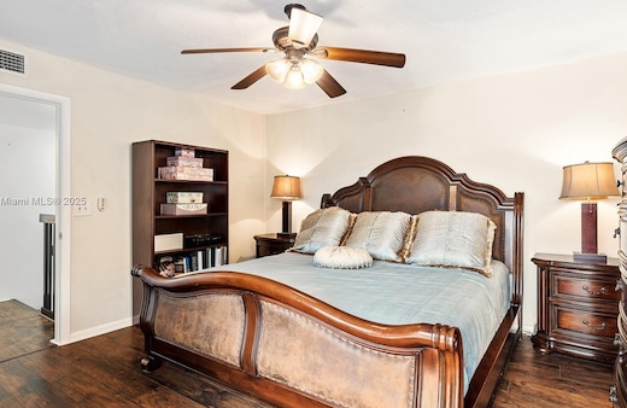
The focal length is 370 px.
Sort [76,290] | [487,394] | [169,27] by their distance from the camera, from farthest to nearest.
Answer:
[76,290] → [169,27] → [487,394]

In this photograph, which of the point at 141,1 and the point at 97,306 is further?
the point at 97,306

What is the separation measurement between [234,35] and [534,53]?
2356 millimetres

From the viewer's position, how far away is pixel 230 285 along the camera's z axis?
2.10 m

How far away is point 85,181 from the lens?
333 centimetres

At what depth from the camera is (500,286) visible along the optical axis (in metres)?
2.74

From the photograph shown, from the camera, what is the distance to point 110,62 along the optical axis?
324 cm

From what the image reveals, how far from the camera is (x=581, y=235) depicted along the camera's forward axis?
295 cm

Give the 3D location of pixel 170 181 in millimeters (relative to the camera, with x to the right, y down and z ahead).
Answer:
(-1442, -226, 3752)

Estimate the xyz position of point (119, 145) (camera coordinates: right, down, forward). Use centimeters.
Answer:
(-187, -57, 359)

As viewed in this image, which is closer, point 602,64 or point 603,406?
point 603,406

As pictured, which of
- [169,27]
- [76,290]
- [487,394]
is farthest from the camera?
[76,290]

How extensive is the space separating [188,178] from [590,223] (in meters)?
3.60

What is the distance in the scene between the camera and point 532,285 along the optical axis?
129 inches

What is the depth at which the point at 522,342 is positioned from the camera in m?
3.15

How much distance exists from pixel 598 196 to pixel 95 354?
4002 millimetres

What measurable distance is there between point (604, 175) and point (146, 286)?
11.3ft

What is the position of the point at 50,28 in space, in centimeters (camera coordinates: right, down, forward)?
(-184, -123, 260)

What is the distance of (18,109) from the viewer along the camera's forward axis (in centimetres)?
388

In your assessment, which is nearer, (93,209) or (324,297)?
(324,297)

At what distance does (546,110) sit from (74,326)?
14.8ft

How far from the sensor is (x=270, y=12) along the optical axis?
7.66ft

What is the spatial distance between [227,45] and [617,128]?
313 cm
